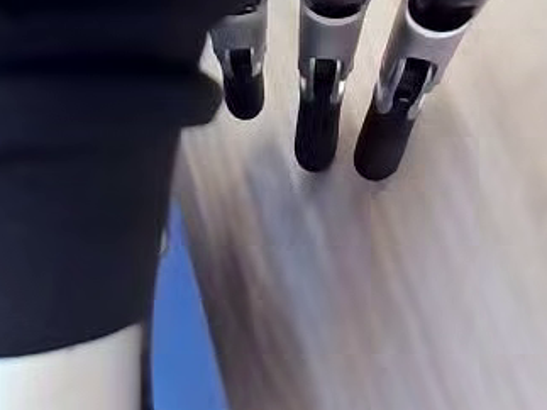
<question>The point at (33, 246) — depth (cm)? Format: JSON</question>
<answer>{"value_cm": 5.2}</answer>
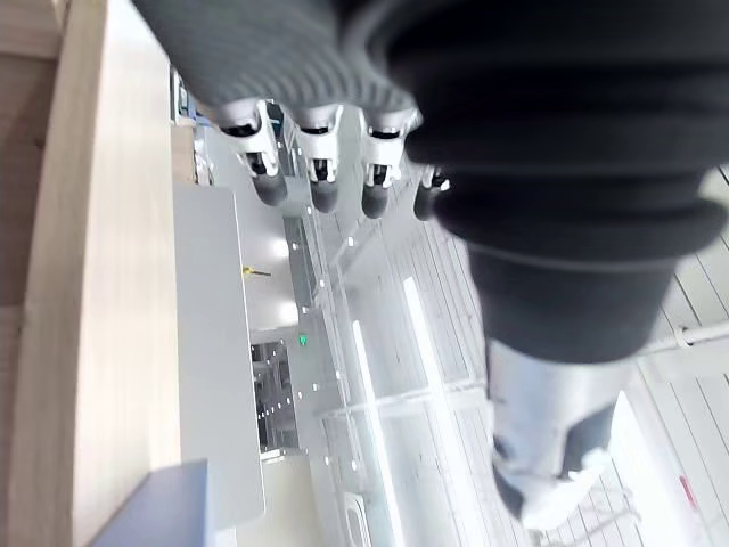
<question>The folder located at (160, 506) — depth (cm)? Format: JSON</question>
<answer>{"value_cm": 12.9}</answer>
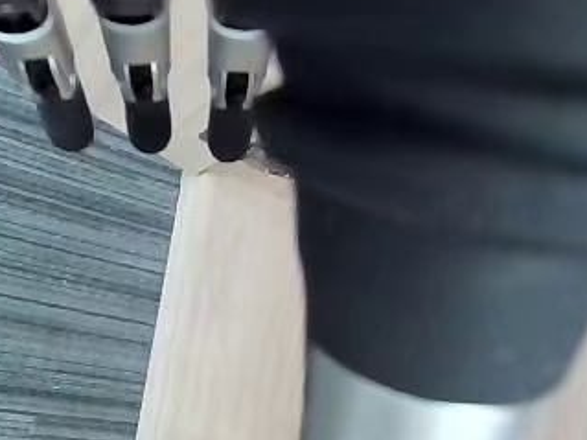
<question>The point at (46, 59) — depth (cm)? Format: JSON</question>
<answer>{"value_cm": 12.9}</answer>
